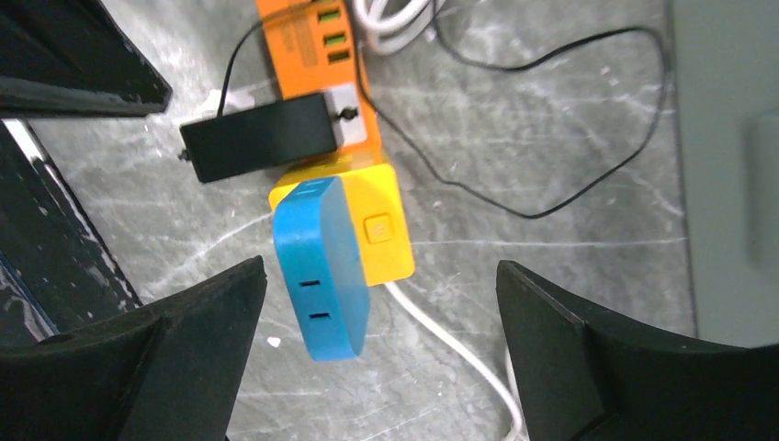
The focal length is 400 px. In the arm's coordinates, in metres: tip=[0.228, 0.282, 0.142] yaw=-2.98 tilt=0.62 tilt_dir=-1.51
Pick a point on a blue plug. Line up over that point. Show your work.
Blue plug: at (321, 266)
Spot straight below the gripper: (378, 236)
Offset right in the picture ≈ -0.020 m
Offset up in the picture ≈ 0.005 m (as if seen from straight overhead; perspective puts the point's pixel below the landing spot)
Picture right, in the arm's axes = (cos(yaw), sin(yaw)) = (cos(-2.98), sin(-2.98)) = (-0.987, -0.161)
Picture up, in the arm's axes = (-sin(yaw), cos(yaw)) = (0.161, -0.987)
Move = offset right × picture right + offset up × picture up = -0.020 × (-0.987, -0.161) + 0.005 × (0.161, -0.987) = (0.021, -0.002) m
Goal = tip + move = (0.228, 0.282) + (0.021, -0.002) = (0.249, 0.280) m
Length of the move = √(0.021² + (-0.002)²) = 0.021 m
Already lined up (within 0.02 m)? 0.021 ≥ 0.02, so no
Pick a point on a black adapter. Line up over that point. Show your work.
Black adapter: at (257, 138)
Spot straight below the gripper: (378, 236)
Offset right in the picture ≈ -0.057 m
Offset up in the picture ≈ 0.045 m
Picture right, in the arm's axes = (cos(yaw), sin(yaw)) = (cos(-2.98), sin(-2.98)) = (-0.987, -0.161)
Picture up, in the arm's axes = (-sin(yaw), cos(yaw)) = (0.161, -0.987)
Move = offset right × picture right + offset up × picture up = -0.057 × (-0.987, -0.161) + 0.045 × (0.161, -0.987) = (0.064, -0.035) m
Goal = tip + move = (0.228, 0.282) + (0.064, -0.035) = (0.292, 0.247) m
Length of the move = √(0.064² + (-0.035)²) = 0.073 m
Already lined up (within 0.02 m)? 0.073 ≥ 0.02, so no
